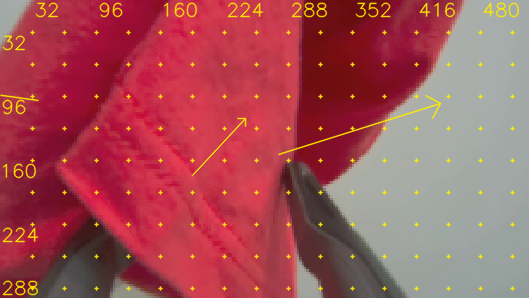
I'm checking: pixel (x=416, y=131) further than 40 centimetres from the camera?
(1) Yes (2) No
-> 1
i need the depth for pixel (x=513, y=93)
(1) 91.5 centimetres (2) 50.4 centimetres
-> 2
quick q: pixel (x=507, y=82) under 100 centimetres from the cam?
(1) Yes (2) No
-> 1
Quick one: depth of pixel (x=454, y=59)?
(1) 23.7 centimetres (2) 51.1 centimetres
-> 2
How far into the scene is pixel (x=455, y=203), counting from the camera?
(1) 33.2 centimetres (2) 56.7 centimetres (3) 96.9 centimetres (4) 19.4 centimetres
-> 2
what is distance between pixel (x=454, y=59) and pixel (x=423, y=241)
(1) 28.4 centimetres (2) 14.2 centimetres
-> 1
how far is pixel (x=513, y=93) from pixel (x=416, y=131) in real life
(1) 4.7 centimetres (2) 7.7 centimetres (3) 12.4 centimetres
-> 3
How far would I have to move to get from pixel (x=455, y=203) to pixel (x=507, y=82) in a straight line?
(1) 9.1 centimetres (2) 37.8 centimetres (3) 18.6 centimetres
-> 3
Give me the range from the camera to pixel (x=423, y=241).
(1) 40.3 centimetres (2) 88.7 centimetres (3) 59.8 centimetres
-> 3
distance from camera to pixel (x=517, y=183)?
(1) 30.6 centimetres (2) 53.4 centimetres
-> 2
